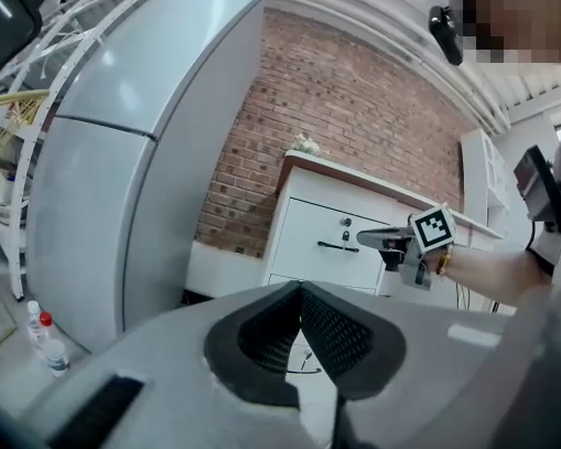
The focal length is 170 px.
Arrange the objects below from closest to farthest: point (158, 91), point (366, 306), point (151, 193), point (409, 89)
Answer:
1. point (366, 306)
2. point (158, 91)
3. point (151, 193)
4. point (409, 89)

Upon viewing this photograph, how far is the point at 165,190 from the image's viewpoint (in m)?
0.45

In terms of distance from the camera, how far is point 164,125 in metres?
0.33

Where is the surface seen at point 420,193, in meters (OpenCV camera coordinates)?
(1.127, -0.219, 1.058)

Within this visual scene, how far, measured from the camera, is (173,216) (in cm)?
55.5

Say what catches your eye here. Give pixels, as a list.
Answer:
- fridge [111,175]

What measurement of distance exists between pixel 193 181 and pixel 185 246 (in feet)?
1.05

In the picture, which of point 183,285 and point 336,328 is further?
point 183,285

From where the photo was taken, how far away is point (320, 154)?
953mm

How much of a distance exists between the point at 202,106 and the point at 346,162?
2.874 ft

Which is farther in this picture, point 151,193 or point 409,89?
point 409,89

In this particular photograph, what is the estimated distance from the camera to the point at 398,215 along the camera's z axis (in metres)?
0.43

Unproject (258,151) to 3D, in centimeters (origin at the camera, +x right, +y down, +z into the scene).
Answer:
(-13.6, -42.3, 91.3)

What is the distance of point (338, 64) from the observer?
93.0cm

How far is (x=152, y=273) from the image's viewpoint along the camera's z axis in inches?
19.34

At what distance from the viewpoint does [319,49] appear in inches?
35.61

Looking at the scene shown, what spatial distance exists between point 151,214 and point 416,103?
6.884 feet

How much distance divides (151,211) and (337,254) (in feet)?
1.71
